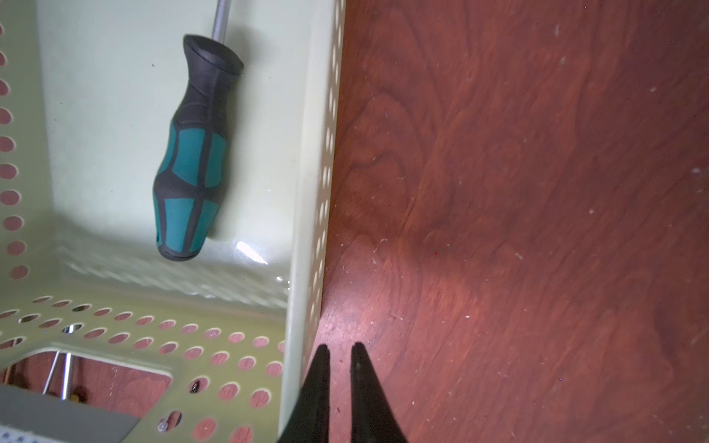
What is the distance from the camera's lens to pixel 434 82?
0.419ft

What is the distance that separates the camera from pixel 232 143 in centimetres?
14.3

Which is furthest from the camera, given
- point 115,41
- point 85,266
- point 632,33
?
point 85,266

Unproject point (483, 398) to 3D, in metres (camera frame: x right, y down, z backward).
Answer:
(0.086, 0.104, -0.152)

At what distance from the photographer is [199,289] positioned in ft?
0.531

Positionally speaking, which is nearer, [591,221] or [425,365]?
[591,221]

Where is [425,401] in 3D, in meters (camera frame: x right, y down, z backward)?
(0.053, 0.109, -0.157)

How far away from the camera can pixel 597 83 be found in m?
0.120

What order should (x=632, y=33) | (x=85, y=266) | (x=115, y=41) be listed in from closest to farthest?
(x=632, y=33) → (x=115, y=41) → (x=85, y=266)

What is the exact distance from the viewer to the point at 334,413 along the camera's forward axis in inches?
6.55

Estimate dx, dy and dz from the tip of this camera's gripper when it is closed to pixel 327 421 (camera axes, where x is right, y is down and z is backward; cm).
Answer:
(-0.3, 0.4, 2.4)

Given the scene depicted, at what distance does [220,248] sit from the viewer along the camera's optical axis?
0.156 meters

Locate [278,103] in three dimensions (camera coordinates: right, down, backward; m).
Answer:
(-0.036, -0.059, -0.138)

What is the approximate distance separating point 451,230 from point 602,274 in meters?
0.082

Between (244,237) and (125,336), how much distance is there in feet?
0.264

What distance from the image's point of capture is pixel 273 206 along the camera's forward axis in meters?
0.148

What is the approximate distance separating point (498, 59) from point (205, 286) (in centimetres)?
20.5

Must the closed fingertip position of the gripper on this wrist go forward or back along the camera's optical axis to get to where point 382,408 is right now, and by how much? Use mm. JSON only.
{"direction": "back", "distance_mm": 30}

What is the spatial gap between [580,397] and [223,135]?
0.246m

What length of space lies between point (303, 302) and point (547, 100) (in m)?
0.146

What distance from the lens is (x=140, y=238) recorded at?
16.1cm

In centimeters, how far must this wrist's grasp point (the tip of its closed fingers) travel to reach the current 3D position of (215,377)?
7.2

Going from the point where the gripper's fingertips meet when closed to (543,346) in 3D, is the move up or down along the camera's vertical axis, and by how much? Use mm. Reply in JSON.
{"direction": "down", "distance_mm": 20}

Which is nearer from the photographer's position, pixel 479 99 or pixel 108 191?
pixel 479 99

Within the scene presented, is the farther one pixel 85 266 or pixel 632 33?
pixel 85 266

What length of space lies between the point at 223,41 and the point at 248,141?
0.050 metres

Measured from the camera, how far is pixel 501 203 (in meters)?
0.133
